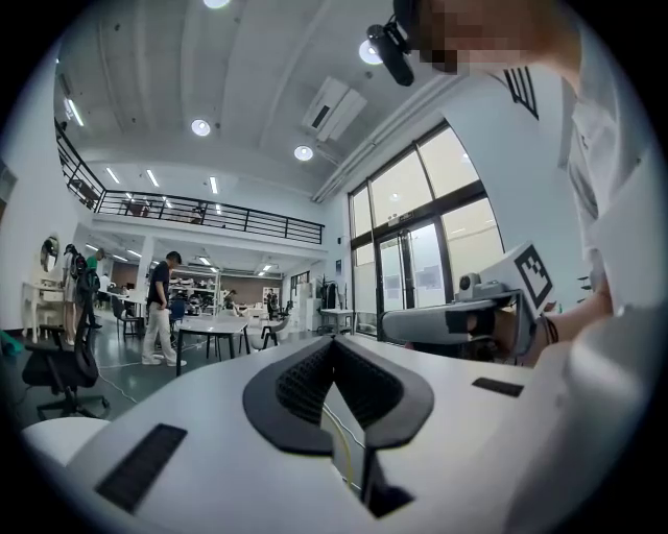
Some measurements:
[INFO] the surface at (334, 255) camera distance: 4.843 m.
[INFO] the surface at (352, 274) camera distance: 4.430 m.
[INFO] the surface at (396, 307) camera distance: 3.166 m.
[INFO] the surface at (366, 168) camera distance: 4.035 m.
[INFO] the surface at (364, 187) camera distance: 4.496 m.
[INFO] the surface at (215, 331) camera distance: 1.159 m.
